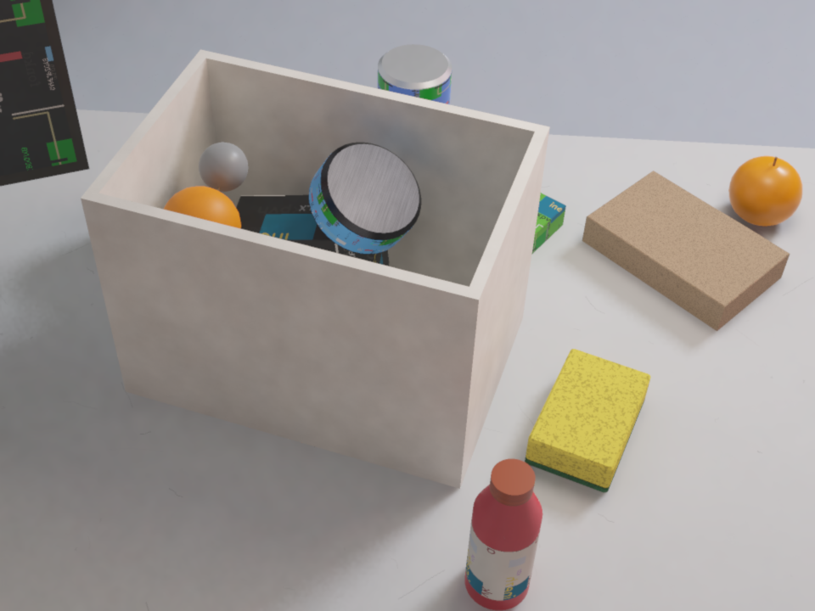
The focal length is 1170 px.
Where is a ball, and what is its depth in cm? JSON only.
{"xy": [223, 166], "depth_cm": 93.2}
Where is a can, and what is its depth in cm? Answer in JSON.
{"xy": [364, 198], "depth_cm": 90.1}
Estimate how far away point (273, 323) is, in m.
0.877
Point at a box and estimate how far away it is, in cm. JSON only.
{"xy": [685, 249], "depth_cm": 109.9}
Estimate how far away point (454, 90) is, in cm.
250.6
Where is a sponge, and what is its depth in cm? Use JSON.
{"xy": [587, 420], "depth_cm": 95.6}
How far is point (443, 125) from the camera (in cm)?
94.0
